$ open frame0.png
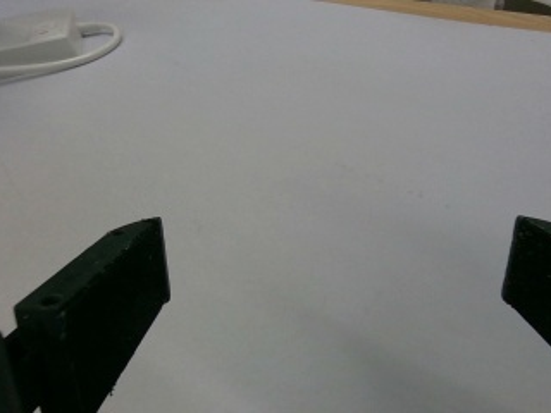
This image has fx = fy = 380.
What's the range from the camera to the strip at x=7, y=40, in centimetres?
It's about 35.2 centimeters away.

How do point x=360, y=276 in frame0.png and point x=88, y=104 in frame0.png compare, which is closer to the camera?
That would be point x=360, y=276 in frame0.png.

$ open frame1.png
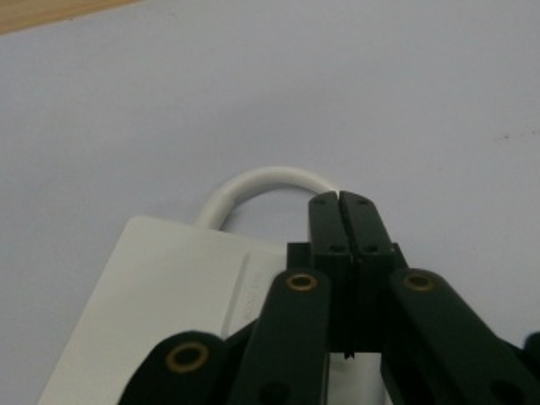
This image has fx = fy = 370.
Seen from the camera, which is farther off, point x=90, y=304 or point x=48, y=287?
Point x=48, y=287 is further.

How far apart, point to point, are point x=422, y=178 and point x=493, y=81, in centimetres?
Best guess: 7.6 centimeters.

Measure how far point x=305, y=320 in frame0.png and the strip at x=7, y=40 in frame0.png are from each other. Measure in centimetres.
approx 37.6 centimeters

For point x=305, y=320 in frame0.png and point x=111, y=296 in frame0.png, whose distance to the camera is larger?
My answer is point x=305, y=320 in frame0.png.

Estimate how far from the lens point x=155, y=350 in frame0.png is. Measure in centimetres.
Its depth is about 15.4 centimeters.

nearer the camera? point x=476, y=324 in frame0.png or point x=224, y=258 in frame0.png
That's point x=476, y=324 in frame0.png.

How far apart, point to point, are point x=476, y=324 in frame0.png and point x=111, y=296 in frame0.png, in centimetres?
Best guess: 13.4 centimeters.

